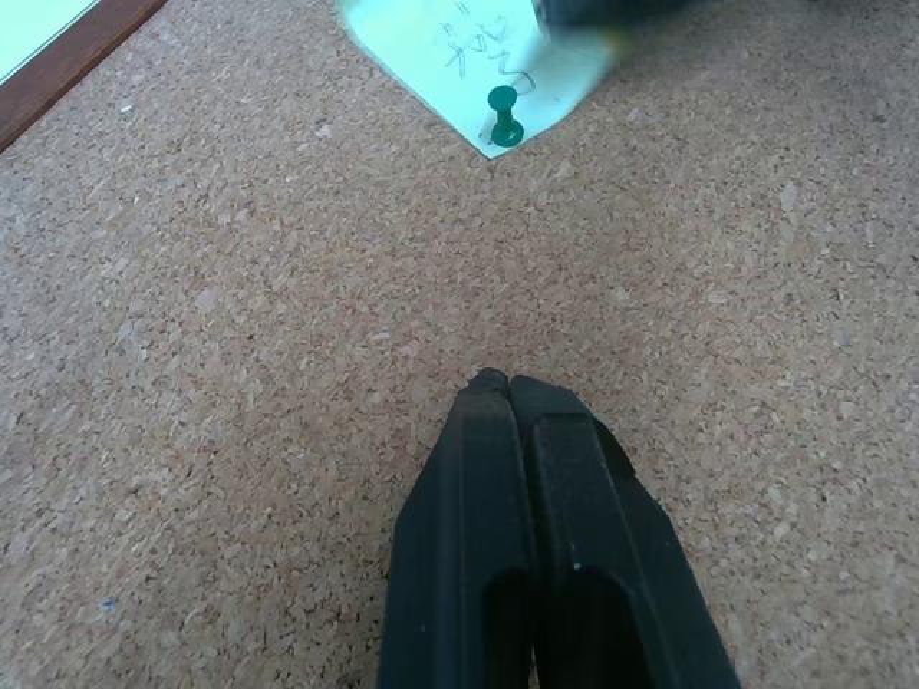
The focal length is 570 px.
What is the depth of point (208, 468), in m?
0.105
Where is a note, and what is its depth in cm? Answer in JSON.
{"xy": [451, 50], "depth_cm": 15.5}
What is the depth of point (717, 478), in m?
0.098
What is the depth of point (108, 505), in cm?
10.3
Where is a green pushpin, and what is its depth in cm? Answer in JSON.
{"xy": [509, 129], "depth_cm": 13.5}
